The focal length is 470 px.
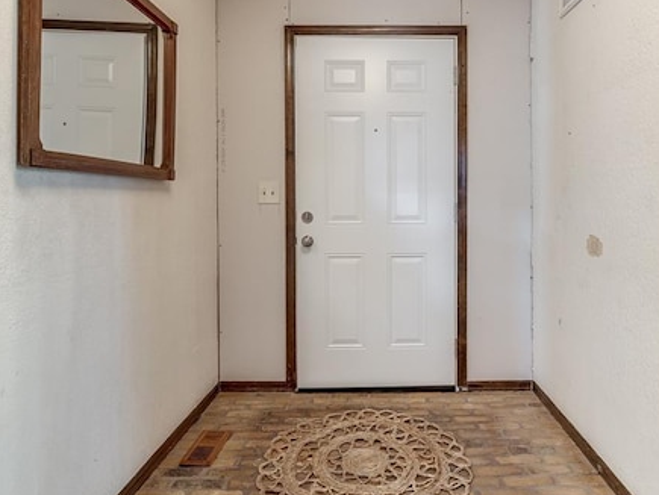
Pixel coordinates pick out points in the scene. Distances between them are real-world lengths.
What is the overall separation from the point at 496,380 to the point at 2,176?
95.3 inches

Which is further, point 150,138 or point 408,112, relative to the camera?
point 408,112

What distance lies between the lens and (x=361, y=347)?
2.71 meters

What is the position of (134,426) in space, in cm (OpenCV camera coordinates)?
(-71, 65, 187)

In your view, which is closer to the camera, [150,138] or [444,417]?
[150,138]

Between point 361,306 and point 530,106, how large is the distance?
1.46m

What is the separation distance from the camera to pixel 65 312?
1.46m

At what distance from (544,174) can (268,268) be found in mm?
1568

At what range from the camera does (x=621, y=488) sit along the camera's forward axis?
166cm

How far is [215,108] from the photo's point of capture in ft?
8.56

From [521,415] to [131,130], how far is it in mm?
2164

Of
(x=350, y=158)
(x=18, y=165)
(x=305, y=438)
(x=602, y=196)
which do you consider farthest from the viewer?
(x=350, y=158)

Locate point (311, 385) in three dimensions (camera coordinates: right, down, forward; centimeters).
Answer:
(-9, 76, 274)

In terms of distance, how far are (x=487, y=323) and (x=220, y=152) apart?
5.79ft

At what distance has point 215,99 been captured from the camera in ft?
8.54

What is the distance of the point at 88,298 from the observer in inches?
61.7

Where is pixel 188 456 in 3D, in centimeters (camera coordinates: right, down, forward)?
(-58, 86, 211)

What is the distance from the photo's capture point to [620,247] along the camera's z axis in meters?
1.61

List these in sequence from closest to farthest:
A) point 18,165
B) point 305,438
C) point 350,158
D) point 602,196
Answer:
point 18,165, point 602,196, point 305,438, point 350,158

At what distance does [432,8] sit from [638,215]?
1647mm

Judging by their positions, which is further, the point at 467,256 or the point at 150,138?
the point at 467,256

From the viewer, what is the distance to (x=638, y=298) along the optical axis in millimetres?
1506

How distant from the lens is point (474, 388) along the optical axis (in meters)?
2.65
